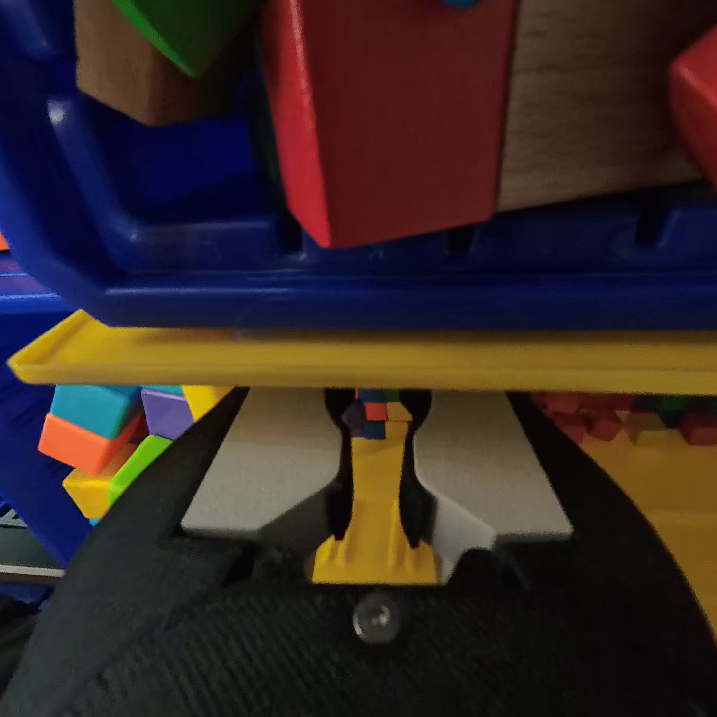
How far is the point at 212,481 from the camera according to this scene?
0.074 meters

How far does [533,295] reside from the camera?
0.064m

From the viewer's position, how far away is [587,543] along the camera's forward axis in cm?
6.1

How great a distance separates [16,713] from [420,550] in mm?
112

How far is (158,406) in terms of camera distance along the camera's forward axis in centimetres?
24.5

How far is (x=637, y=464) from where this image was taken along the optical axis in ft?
0.506

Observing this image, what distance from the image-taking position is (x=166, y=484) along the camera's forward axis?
74 mm

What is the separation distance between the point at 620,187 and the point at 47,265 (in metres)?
0.105

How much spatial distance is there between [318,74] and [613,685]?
0.255 feet

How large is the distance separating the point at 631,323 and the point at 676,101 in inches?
1.26

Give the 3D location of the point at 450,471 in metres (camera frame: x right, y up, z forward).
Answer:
(0.017, -0.021, 0.074)

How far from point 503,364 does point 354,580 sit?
106 millimetres

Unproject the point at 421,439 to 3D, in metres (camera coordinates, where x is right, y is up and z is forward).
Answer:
(0.013, -0.016, 0.080)

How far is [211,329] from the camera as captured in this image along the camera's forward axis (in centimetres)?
8.3

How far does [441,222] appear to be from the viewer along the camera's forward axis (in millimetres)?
60

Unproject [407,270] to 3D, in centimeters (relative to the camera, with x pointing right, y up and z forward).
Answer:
(0.9, 1.6, 7.2)

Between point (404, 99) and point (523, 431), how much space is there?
6.4 centimetres

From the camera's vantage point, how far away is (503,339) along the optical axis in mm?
68
